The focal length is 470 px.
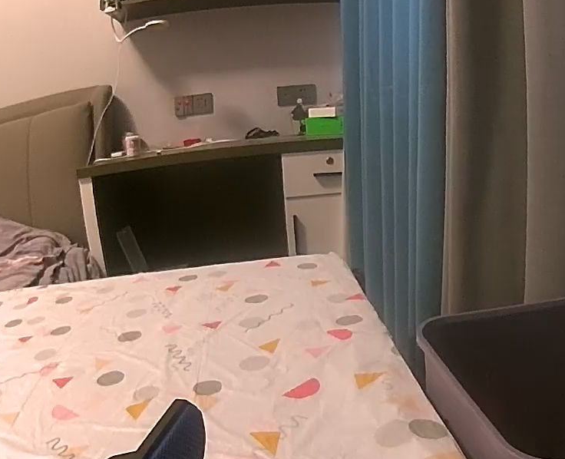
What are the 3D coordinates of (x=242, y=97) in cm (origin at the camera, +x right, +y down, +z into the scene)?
(-19.9, -59.4, 209.1)

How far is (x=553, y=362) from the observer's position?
451mm

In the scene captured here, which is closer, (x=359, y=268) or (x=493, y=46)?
(x=493, y=46)

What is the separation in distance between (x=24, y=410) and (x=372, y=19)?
1.053m

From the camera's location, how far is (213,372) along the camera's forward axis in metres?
0.472

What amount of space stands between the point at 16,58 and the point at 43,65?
17.1 centimetres

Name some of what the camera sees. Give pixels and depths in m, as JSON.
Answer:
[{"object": "bin", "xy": [562, 388], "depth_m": 0.456}]

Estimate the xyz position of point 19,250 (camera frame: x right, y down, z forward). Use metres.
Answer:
(-1.003, 0.050, 1.591)

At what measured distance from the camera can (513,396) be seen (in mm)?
452

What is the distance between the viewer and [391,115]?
3.137 feet

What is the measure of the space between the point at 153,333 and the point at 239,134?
1.647 m

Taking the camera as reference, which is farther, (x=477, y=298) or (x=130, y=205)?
(x=130, y=205)

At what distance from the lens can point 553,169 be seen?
1.498ft

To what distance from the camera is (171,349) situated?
531 millimetres

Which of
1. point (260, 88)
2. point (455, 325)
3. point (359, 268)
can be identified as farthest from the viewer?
point (260, 88)

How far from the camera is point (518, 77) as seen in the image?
1.699 ft

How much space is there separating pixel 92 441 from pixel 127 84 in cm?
195.0

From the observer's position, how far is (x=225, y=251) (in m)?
1.843
